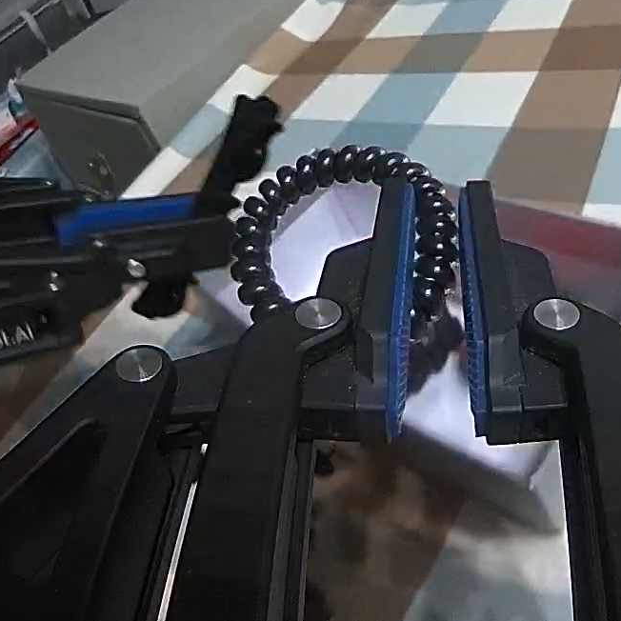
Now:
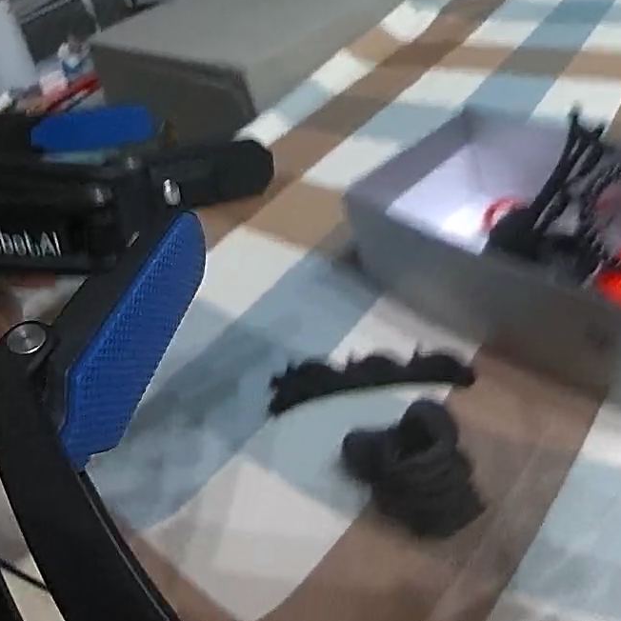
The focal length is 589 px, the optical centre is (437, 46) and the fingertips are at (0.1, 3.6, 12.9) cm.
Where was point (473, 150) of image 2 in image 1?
[336, 193]
